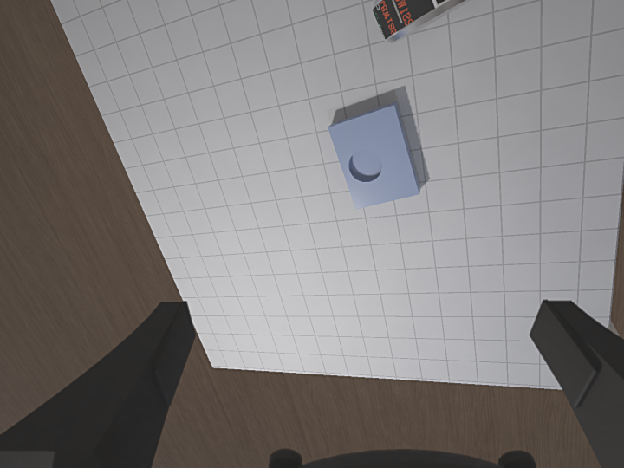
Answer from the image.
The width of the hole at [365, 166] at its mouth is 36 mm.
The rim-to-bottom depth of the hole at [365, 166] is 8 mm.
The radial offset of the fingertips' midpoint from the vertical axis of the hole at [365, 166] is 75 mm.
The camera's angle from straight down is 33°.
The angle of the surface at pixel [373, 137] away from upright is 90°.
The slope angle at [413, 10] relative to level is 16°.
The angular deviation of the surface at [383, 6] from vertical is 43°.
